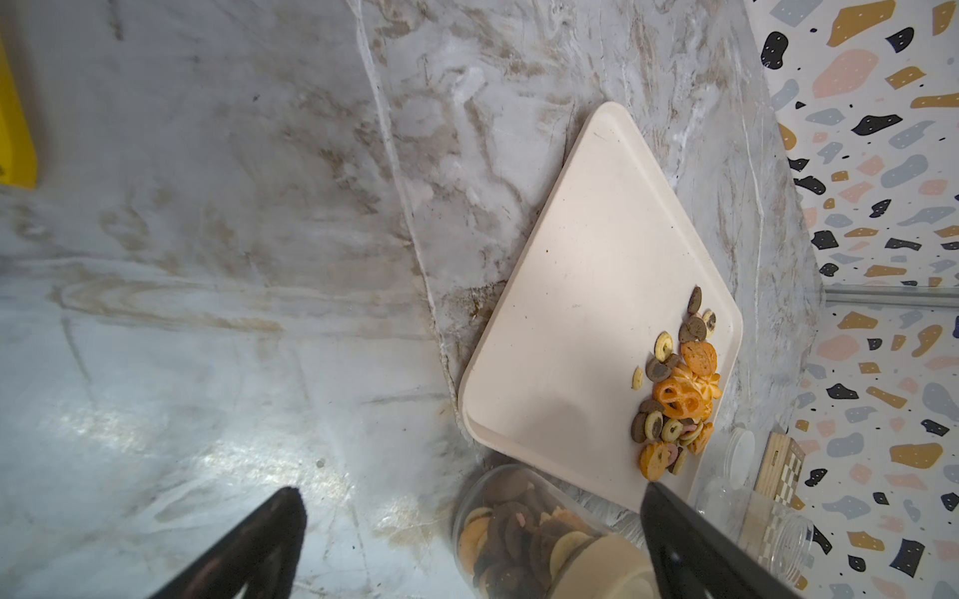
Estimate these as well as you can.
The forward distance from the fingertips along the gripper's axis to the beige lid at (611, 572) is 30 millimetres.
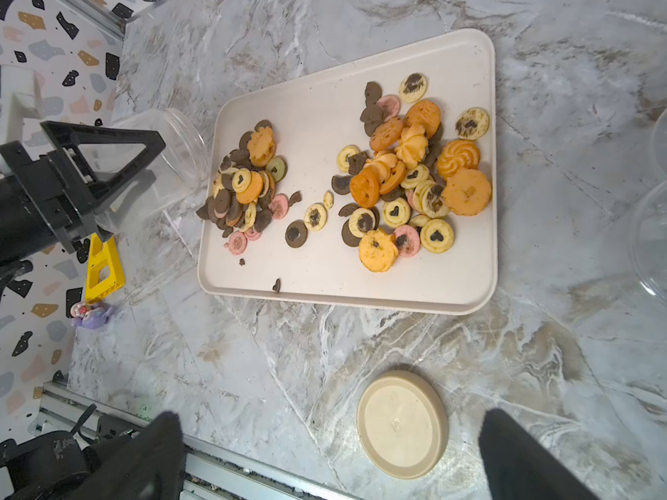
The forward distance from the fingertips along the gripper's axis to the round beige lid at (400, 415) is 141 millimetres.
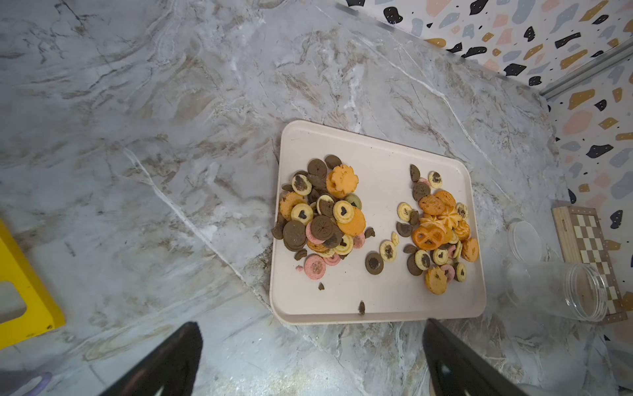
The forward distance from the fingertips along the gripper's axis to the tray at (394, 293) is 186 millimetres.
